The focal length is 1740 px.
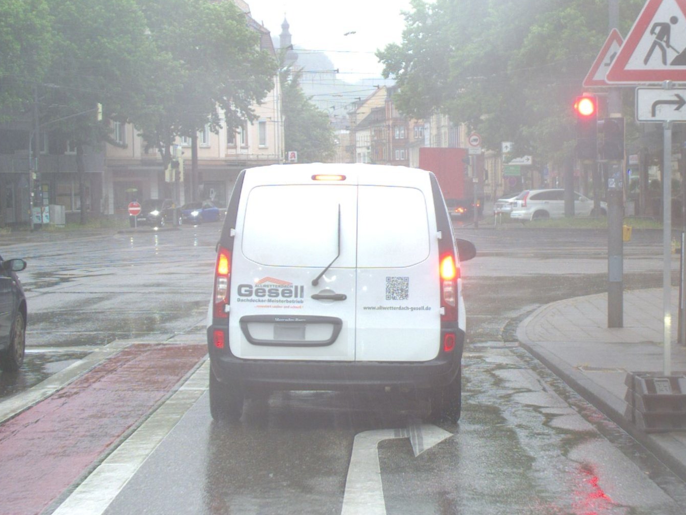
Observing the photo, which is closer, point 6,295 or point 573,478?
point 573,478

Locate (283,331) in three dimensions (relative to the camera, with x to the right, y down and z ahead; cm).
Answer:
(-39, 48, 1143)

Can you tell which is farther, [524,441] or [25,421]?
[25,421]

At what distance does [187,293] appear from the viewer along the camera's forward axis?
37.2 ft

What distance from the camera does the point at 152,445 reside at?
1117cm

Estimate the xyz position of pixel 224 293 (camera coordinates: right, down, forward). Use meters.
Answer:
(-0.78, 0.23, 11.40)

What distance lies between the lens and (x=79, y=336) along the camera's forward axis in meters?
11.4

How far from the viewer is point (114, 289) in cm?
1136

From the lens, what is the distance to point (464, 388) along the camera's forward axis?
11.4 meters

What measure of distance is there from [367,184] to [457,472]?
217 centimetres

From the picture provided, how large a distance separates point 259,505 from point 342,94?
8.91 ft

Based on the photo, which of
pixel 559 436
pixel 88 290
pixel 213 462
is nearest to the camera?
pixel 213 462

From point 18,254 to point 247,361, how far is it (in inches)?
95.3

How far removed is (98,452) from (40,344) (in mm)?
2414

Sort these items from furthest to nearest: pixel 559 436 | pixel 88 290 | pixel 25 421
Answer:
1. pixel 88 290
2. pixel 25 421
3. pixel 559 436

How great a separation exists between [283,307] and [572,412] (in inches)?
78.8

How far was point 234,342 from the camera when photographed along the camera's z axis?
11.5m

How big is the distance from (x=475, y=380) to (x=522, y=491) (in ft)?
6.68

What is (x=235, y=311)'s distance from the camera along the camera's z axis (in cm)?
1127

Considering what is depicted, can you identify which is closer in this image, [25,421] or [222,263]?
[222,263]

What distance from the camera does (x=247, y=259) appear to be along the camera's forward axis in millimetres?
11430

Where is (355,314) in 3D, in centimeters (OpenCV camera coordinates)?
(8, 37, 1139)

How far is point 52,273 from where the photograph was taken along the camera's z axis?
1313 centimetres
